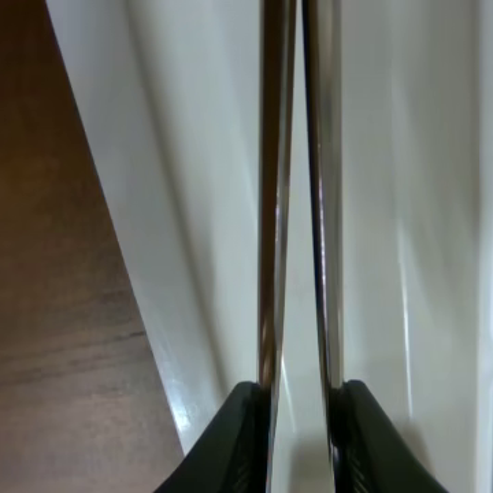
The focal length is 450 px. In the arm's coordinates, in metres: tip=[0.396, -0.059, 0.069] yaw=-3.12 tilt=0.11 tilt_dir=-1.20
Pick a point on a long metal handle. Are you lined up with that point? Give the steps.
Long metal handle: at (278, 55)
Spot straight below the gripper: (310, 270)
Error right in the image ≈ -0.010 m
Error up in the image ≈ 0.072 m
Image right, in the arm's axes = (cos(yaw), sin(yaw)) = (cos(-3.12), sin(-3.12)) = (-1.000, -0.022)
Image up, in the arm's axes = (-sin(yaw), cos(yaw)) = (0.022, -1.000)
Move = error right * image right + error up * image up = -0.010 * (-1.000, -0.022) + 0.072 * (0.022, -1.000) = (0.012, -0.072) m
Target = tip + move = (0.396, -0.059) + (0.012, -0.072) = (0.408, -0.131) m
Length of the move = sqrt(0.012^2 + (-0.072)^2) = 0.073 m
Lined up (within 0.02 m)? 0.073 >= 0.02, so no
